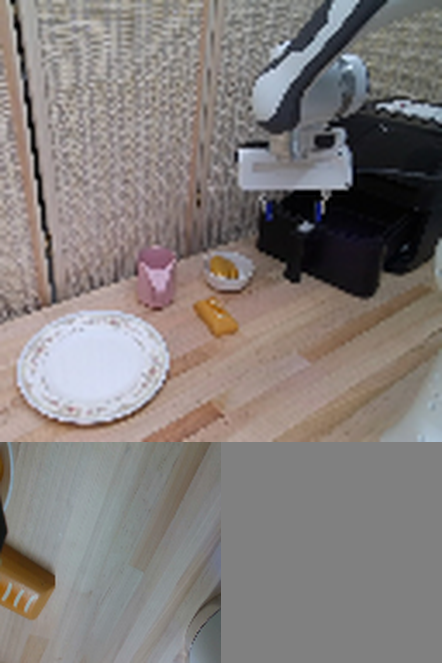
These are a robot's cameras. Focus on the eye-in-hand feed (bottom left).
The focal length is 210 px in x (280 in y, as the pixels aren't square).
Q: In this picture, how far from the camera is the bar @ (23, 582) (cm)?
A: 26.4 cm
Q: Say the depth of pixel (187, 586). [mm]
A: 340 mm
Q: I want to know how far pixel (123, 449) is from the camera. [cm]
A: 24.2 cm
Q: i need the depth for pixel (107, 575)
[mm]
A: 307 mm
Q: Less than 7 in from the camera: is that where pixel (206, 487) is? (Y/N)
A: N
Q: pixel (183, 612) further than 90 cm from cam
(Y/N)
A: N
